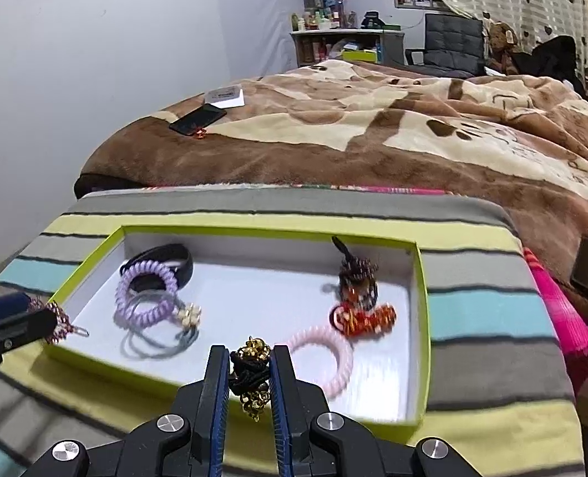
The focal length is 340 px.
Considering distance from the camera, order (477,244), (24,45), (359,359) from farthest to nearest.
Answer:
(24,45) → (477,244) → (359,359)

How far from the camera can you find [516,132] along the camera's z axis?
0.769 meters

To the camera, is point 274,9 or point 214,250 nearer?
point 214,250

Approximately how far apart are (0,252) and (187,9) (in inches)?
62.22

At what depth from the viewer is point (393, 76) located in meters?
1.288

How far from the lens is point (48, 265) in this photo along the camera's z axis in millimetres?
319

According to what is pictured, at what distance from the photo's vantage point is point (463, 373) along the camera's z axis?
0.616ft

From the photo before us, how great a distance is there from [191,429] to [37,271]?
1.191ft

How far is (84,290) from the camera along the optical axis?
0.854 feet

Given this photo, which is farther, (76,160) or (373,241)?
(76,160)

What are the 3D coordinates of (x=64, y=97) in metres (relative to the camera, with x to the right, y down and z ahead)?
(-0.976, -0.659, 1.162)

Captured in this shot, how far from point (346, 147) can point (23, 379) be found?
65.6cm

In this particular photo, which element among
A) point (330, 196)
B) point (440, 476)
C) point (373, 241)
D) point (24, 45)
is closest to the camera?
point (440, 476)

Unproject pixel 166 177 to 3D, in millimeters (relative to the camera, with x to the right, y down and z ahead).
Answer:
(-265, -133, 676)

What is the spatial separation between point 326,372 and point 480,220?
9.49 inches

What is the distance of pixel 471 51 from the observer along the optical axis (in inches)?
71.61

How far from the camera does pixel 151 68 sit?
1.484 metres

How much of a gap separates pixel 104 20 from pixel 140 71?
344 millimetres

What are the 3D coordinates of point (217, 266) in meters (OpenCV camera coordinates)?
(-0.067, 0.025, 0.294)

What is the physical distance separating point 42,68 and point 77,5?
1.136 feet

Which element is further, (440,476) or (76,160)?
(76,160)

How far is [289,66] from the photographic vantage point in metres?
2.345

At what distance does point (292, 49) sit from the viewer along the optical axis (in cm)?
232.4
